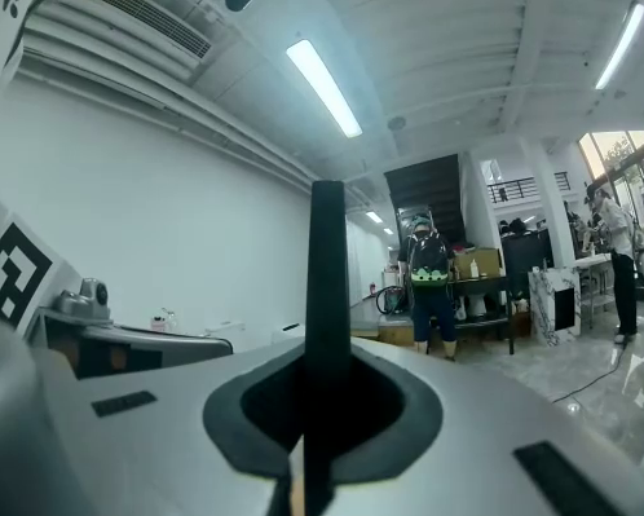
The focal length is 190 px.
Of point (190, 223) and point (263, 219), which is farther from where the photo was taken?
point (263, 219)

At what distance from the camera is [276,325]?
2.243 m

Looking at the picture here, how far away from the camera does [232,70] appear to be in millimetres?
1154

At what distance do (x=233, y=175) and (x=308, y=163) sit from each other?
1.283 m

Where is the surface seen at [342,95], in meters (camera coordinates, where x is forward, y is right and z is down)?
(1.254, 0.154, -1.305)

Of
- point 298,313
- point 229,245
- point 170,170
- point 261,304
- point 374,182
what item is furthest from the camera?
point 374,182

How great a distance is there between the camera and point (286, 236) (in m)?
2.648

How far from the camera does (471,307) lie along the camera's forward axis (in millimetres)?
2108

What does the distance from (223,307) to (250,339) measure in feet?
1.509

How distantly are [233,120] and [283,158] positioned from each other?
0.750m

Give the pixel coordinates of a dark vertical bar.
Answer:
(325,291)

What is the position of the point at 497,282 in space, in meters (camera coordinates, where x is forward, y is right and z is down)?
(1.518, 1.714, 0.277)

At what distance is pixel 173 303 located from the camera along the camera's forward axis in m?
1.304

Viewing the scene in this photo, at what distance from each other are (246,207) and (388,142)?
6.442 feet

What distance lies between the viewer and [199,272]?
1531 millimetres

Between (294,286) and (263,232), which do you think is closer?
(263,232)

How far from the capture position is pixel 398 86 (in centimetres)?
142.7

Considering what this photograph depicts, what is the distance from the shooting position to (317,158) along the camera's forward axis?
2.695 metres
